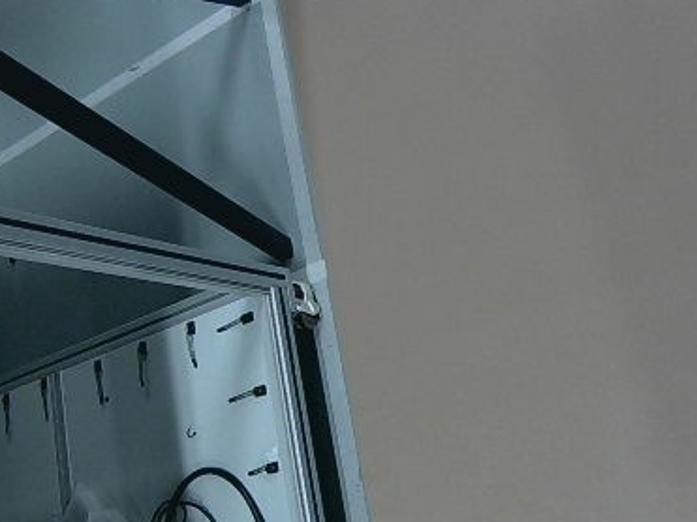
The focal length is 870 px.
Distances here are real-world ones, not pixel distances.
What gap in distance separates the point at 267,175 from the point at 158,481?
0.573m

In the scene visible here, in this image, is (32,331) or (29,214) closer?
(29,214)

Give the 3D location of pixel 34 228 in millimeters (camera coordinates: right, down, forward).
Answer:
(-388, -40, 1107)

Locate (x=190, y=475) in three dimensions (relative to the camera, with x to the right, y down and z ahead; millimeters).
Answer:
(-270, 369, 1503)

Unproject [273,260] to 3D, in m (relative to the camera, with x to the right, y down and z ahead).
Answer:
(-0.131, -0.001, 1.546)

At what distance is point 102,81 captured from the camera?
1843mm

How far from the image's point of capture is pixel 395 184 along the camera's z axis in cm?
54.3

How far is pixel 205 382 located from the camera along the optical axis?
4.976 ft

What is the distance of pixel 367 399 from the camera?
21.03 inches

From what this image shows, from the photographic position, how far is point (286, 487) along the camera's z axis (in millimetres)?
1385

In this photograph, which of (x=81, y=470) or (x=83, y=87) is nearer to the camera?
(x=81, y=470)

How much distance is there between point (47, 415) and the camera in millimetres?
1738

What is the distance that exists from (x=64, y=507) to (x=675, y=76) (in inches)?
59.68

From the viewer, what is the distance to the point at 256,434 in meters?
1.438

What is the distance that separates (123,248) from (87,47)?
835mm

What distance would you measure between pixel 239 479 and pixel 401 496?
3.222 ft

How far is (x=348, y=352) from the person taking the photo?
21.48 inches

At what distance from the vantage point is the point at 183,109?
171.0 centimetres

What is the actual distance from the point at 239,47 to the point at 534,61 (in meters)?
1.221

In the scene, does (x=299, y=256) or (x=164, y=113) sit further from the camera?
(x=164, y=113)

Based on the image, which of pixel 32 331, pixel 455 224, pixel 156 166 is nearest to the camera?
pixel 455 224

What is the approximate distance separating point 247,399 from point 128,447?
0.945ft

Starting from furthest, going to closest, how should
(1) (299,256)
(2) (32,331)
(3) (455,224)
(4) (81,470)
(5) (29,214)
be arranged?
(2) (32,331) → (4) (81,470) → (1) (299,256) → (5) (29,214) → (3) (455,224)
